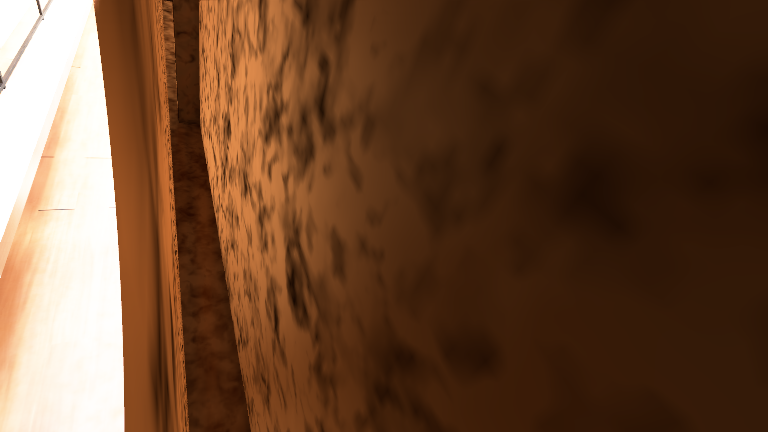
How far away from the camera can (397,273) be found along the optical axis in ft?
0.42

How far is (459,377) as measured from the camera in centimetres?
10.2

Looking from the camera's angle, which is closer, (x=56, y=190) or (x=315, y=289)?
(x=315, y=289)

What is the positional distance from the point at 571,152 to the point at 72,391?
2.30m

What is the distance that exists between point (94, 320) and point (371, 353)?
93.31 inches

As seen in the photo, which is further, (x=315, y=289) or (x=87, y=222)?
(x=87, y=222)

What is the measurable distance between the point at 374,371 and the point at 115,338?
7.476 ft

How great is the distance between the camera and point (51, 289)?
6.323 feet

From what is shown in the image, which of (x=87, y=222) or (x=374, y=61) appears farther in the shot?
(x=87, y=222)

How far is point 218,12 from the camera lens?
1.644 ft

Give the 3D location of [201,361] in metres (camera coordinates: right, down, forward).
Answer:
(-0.264, 0.210, 0.508)

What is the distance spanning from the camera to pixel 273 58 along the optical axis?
258 millimetres

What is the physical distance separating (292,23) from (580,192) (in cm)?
20.8

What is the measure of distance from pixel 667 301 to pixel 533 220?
0.090 feet

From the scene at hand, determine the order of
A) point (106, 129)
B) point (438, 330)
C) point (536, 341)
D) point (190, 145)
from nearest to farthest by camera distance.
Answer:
point (536, 341), point (438, 330), point (190, 145), point (106, 129)

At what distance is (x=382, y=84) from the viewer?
129 millimetres

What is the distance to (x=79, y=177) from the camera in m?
2.56

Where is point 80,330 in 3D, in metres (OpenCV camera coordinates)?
(-1.573, 0.594, 1.823)

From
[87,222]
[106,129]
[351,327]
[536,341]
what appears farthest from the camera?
[106,129]

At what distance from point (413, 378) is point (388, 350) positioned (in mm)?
17

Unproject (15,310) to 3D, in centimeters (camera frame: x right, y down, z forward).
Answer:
(-188.5, 48.3, 179.8)

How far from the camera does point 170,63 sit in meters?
1.15

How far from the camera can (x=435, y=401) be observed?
0.11 m
